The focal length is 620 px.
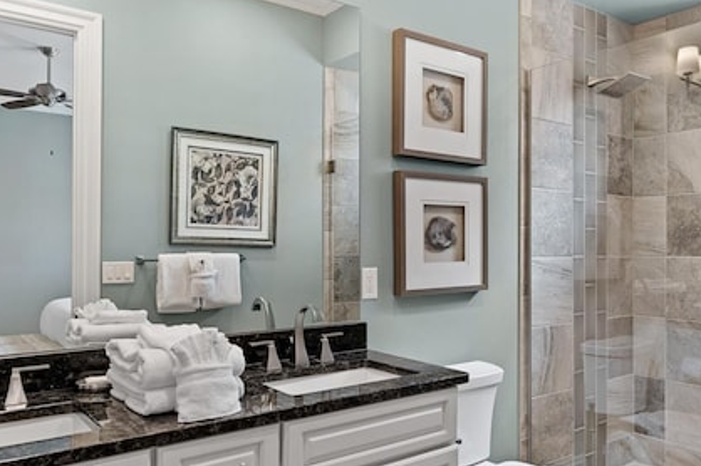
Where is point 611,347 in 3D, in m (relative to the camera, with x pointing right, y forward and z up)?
(1.22, 2.85, -0.54)

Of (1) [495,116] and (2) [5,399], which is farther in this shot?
(1) [495,116]

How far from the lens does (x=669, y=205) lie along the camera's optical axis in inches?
113

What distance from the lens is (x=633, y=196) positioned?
9.59 feet

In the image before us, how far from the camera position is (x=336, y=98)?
2179 mm

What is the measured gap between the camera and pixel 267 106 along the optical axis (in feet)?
6.72

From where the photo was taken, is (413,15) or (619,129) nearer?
(413,15)

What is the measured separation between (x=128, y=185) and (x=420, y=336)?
1.20m

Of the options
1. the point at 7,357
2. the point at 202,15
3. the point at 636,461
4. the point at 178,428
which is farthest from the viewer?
the point at 636,461

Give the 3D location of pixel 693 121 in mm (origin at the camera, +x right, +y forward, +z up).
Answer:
(1505, 2661, 490)

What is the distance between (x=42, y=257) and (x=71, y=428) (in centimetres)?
46

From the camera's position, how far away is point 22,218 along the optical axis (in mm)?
1614

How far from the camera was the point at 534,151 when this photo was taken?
2724 mm

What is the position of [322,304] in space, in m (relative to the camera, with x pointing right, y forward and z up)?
(-0.09, 2.14, -0.24)

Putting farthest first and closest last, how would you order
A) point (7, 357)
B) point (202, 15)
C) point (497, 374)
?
point (497, 374)
point (202, 15)
point (7, 357)

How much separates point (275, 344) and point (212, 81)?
0.85m

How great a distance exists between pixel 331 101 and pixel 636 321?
1.75m

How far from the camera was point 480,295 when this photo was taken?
8.46 ft

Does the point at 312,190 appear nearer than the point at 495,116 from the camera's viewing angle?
Yes

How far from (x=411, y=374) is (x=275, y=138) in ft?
2.88

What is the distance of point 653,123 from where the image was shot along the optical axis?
278 cm

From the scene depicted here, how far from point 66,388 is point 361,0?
5.22ft

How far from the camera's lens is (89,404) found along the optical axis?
149 cm
